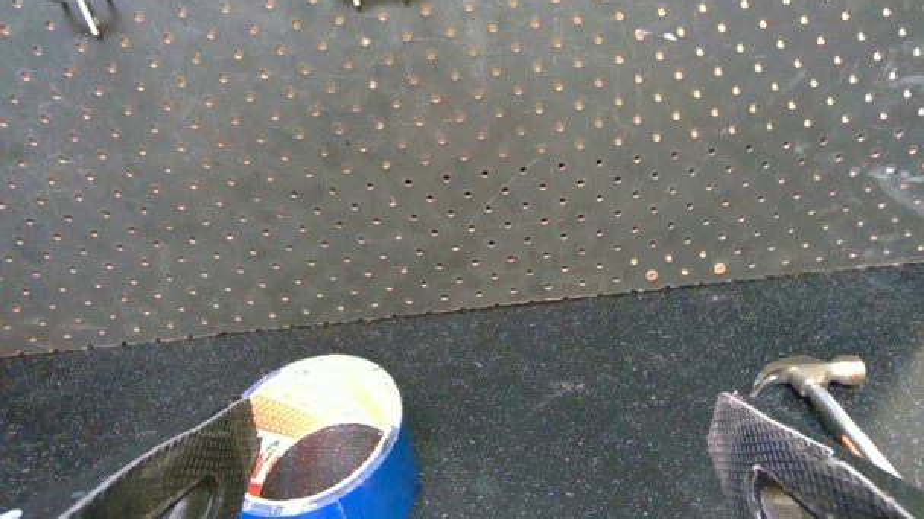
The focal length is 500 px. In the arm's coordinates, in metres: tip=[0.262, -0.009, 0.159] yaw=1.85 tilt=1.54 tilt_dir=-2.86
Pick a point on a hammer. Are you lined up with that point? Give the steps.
Hammer: at (799, 372)
Where the gripper would land if lowered straight down: below the image
Error right in the image ≈ 0.163 m
Error up in the image ≈ 0.136 m
Image right, in the arm's axes = (cos(yaw), sin(yaw)) = (cos(1.85), sin(1.85)) = (-0.276, 0.961)
Image up, in the arm's axes = (-sin(yaw), cos(yaw)) = (-0.961, -0.276)
Move = error right * image right + error up * image up = 0.163 * (-0.276, 0.961) + 0.136 * (-0.961, -0.276) = (-0.176, 0.119) m
Goal = tip + move = (0.262, -0.009) + (-0.176, 0.119) = (0.086, 0.110) m
Distance to move = sqrt((-0.176)^2 + 0.119^2) = 0.212 m
Lined up (within 0.02 m)? 0.212 >= 0.02, so no
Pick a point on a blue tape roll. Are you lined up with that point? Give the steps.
Blue tape roll: at (373, 495)
Where the gripper would land if lowered straight down: below the image
Error right in the image ≈ -0.059 m
Error up in the image ≈ 0.060 m
Image right, in the arm's axes = (cos(yaw), sin(yaw)) = (cos(1.85), sin(1.85)) = (-0.276, 0.961)
Image up, in the arm's axes = (-sin(yaw), cos(yaw)) = (-0.961, -0.276)
Move = error right * image right + error up * image up = -0.059 * (-0.276, 0.961) + 0.060 * (-0.961, -0.276) = (-0.041, -0.073) m
Goal = tip + move = (0.262, -0.009) + (-0.041, -0.073) = (0.221, -0.082) m
Distance to move = sqrt((-0.041)^2 + (-0.073)^2) = 0.084 m
Lined up (within 0.02 m)? 0.084 >= 0.02, so no
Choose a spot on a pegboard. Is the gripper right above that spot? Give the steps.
Pegboard: at (299, 160)
Where the gripper would land if lowered straight down: below the image
Error right in the image ≈ -0.128 m
Error up in the image ≈ 0.237 m
Image right, in the arm's axes = (cos(yaw), sin(yaw)) = (cos(1.85), sin(1.85)) = (-0.276, 0.961)
Image up, in the arm's axes = (-sin(yaw), cos(yaw)) = (-0.961, -0.276)
Move = error right * image right + error up * image up = -0.128 * (-0.276, 0.961) + 0.237 * (-0.961, -0.276) = (-0.192, -0.188) m
Goal = tip + move = (0.262, -0.009) + (-0.192, -0.188) = (0.070, -0.197) m
Distance to move = sqrt((-0.192)^2 + (-0.188)^2) = 0.269 m
Lined up (within 0.02 m)? 0.269 >= 0.02, so no
